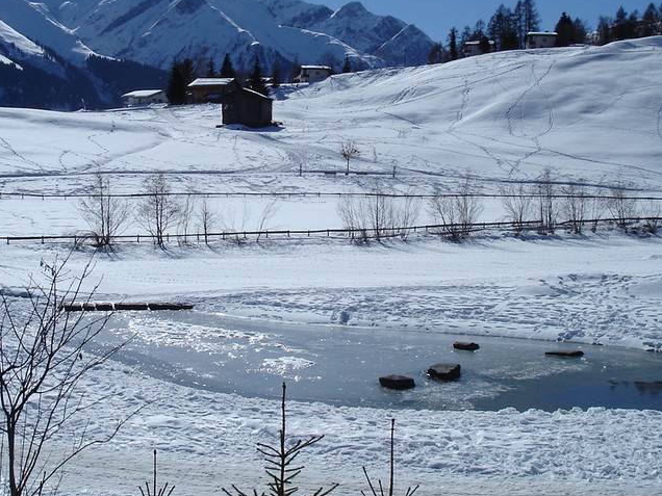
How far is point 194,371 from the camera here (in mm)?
19958

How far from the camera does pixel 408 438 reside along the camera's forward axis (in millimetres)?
14835

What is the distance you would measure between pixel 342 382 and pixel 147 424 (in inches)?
224

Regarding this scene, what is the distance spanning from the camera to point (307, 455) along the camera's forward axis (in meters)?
13.8

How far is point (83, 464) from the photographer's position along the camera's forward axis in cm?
1260

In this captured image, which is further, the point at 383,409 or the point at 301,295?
the point at 301,295

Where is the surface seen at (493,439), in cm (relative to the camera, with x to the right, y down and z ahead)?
(301, 354, 1506)

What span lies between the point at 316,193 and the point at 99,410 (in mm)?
40538

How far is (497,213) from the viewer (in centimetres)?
5208

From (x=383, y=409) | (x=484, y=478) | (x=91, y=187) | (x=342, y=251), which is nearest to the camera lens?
(x=484, y=478)

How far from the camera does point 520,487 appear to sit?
12.9m

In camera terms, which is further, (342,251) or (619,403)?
(342,251)

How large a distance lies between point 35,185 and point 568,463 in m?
49.1

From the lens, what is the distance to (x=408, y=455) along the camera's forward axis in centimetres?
1401

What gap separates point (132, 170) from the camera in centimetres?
6111

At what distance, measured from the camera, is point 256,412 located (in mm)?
16430

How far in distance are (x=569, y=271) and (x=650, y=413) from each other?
57.8 feet

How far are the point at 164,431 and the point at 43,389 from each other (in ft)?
11.1

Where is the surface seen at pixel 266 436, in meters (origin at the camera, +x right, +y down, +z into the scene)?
(-1.18, 3.46, 14.86)

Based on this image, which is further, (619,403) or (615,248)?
(615,248)

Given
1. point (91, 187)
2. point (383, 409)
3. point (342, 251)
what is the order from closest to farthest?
point (383, 409)
point (342, 251)
point (91, 187)

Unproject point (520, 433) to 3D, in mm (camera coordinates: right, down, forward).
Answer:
(3638, 3543, 15592)

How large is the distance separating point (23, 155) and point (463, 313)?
49.3m
